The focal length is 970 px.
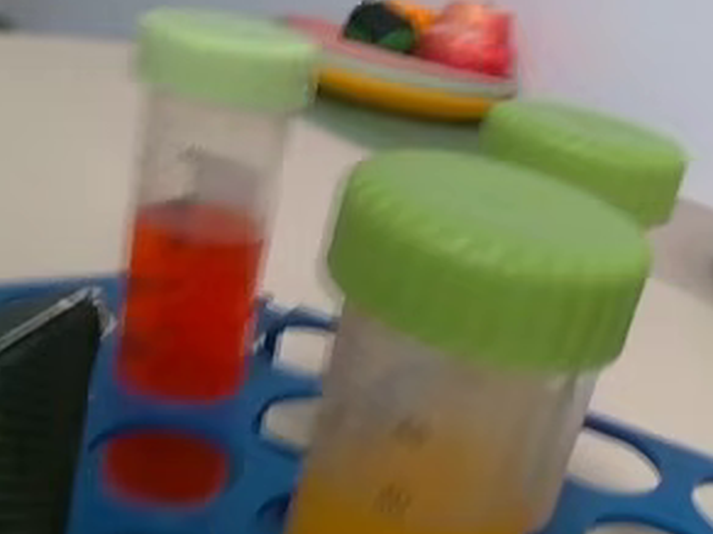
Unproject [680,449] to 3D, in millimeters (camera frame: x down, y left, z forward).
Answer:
(42, -75, 223)

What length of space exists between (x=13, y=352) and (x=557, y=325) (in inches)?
2.07

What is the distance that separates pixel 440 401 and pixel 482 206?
0.022 metres

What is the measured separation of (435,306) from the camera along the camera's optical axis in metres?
0.099

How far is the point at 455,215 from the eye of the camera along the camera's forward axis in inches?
4.03

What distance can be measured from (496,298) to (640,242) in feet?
0.069

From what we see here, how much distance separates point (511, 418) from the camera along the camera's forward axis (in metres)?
0.104

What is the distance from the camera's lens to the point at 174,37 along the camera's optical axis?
0.567ft

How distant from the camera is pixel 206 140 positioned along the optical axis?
180 mm

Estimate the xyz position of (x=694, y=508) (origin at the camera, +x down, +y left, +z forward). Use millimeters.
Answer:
(51, -71, 203)

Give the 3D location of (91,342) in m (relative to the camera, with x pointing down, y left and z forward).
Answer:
(0.007, 0.026, 0.095)

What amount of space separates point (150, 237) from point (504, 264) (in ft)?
0.357

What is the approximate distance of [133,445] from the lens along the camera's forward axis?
0.182 metres

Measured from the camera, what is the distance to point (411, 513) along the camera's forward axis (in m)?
0.109

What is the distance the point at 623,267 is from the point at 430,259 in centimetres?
2.0

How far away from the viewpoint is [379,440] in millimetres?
109

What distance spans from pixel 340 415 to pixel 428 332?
0.017 m

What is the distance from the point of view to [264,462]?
0.585ft
